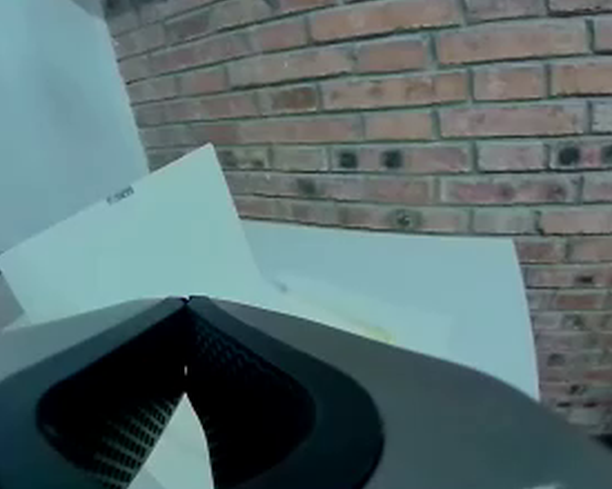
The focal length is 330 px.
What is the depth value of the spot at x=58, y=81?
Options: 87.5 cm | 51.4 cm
51.4 cm
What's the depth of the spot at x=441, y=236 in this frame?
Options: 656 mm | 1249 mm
656 mm
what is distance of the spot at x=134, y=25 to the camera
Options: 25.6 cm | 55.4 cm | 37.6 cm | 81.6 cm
55.4 cm
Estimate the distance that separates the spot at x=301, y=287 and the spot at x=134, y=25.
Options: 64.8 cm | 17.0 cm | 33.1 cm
64.8 cm
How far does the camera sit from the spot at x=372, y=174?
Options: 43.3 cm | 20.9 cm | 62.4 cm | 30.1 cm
62.4 cm
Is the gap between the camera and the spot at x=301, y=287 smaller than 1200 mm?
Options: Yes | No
Yes
